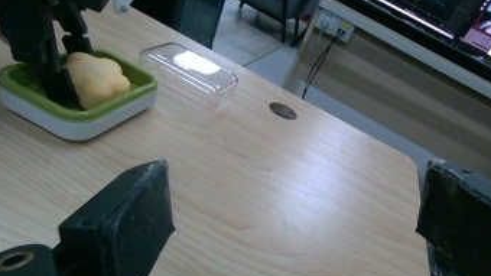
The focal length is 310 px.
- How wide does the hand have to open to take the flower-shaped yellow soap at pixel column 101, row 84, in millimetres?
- It's about 47mm across.
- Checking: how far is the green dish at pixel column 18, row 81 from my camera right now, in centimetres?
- I'd estimate 27.8cm.
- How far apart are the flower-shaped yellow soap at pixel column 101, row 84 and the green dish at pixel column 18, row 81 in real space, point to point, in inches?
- My estimate is 2.6in.
